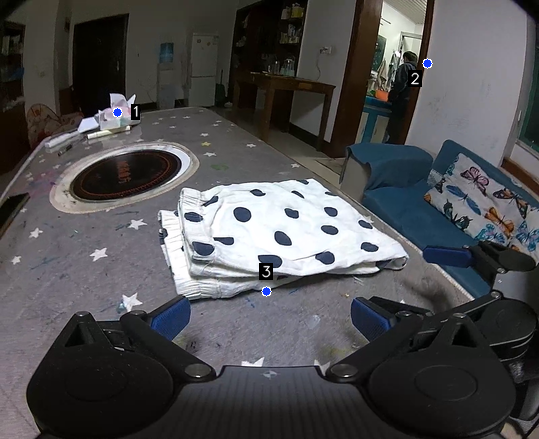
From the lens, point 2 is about 125.7cm away.
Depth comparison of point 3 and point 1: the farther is point 1.
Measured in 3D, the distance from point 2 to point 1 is 199.1cm.
